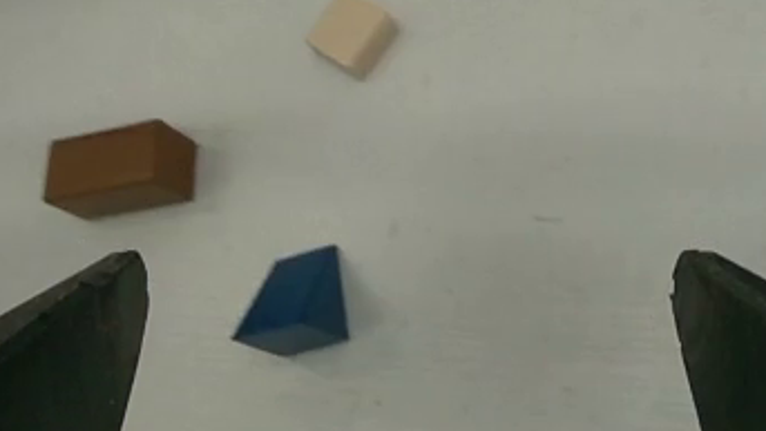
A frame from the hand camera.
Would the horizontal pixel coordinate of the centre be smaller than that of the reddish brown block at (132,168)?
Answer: no
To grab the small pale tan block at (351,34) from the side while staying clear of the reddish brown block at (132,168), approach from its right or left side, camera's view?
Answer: right
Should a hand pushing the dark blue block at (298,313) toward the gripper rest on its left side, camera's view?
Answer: yes
